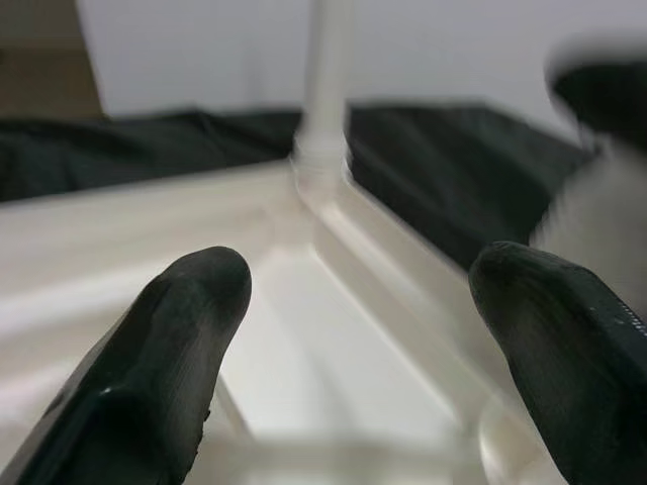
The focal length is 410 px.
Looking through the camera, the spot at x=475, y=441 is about 7.2 in away.
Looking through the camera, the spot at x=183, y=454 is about 2.6 in away.
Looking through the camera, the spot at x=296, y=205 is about 11.8 in away.
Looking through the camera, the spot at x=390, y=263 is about 10.3 in away.
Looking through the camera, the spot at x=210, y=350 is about 3.0 in away.
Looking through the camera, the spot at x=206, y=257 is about 3.4 in away.
